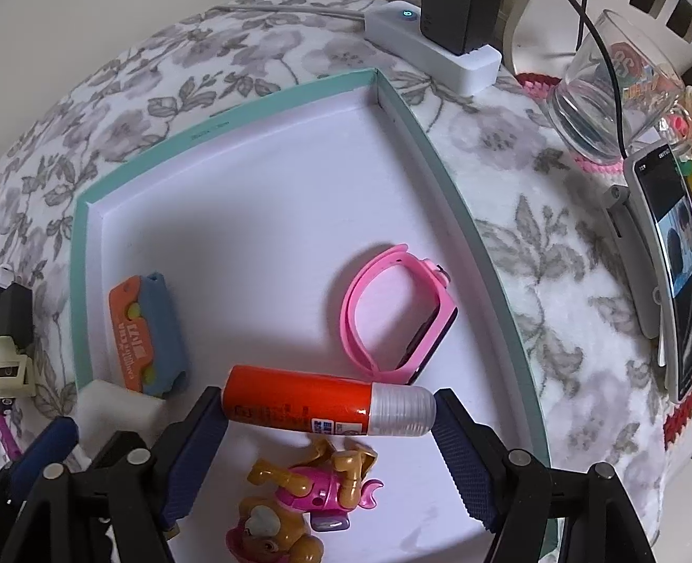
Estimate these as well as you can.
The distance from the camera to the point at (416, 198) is 0.177 meters.
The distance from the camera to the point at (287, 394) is 0.100 meters.
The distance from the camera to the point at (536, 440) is 0.118 meters.
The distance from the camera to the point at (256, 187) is 0.187 meters.
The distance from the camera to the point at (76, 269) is 0.159 meters.
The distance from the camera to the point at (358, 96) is 0.193 meters.
